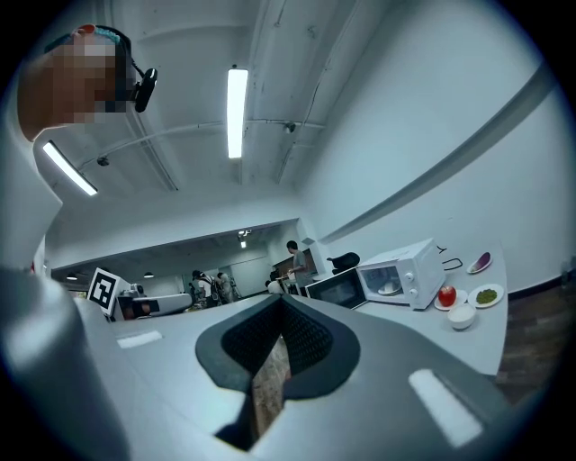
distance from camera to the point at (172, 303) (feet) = 0.5
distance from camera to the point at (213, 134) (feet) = 6.0
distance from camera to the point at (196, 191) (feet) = 8.8
